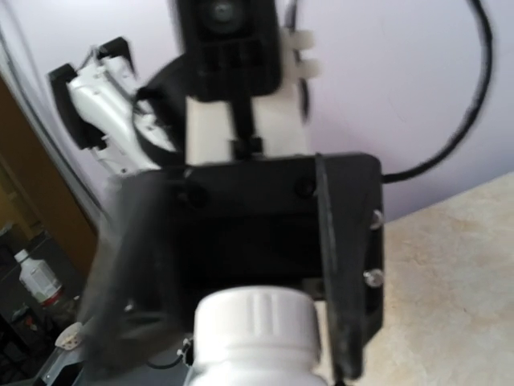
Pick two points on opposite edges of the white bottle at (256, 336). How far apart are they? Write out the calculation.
Physical size: about 2.8 cm
Edge pixels: (194, 336), (319, 336)
Size in the image = 319 - 194 = 125 px
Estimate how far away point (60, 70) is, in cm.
38.4
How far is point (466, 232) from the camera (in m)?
0.536
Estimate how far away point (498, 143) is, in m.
0.629
